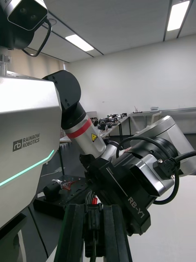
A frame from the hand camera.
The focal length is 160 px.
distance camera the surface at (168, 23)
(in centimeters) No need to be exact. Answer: Relative to the camera, the surface at (168, 23) sits at a depth of 353 centimeters.
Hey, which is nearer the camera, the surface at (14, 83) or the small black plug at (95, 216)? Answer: In this photo, of the surface at (14, 83) and the small black plug at (95, 216), the one closer to the camera is the small black plug at (95, 216).
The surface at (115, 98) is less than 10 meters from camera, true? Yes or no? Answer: Yes.
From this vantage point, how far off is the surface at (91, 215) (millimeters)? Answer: The depth of the surface at (91, 215) is 93 millimeters.
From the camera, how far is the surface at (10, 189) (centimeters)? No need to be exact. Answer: The surface at (10, 189) has a depth from the camera of 27 centimeters.
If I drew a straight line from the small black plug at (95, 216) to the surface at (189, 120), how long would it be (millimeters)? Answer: distance from the small black plug at (95, 216) to the surface at (189, 120) is roughly 4920 millimeters
